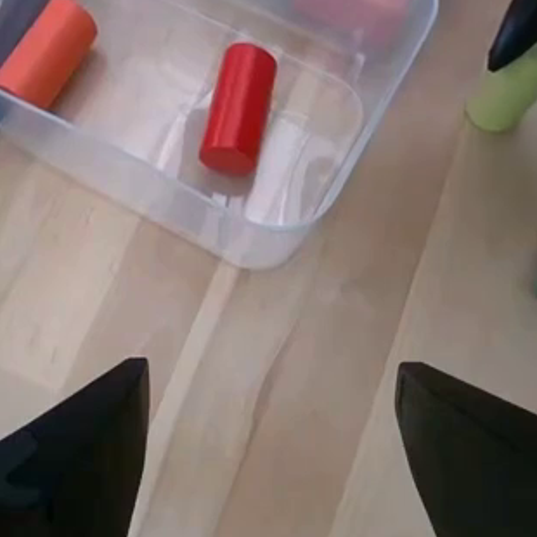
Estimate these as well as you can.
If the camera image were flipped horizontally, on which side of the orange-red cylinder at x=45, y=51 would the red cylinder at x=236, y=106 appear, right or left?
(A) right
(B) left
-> (B) left
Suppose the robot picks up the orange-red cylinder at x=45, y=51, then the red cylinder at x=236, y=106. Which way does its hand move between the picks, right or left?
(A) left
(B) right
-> (B) right
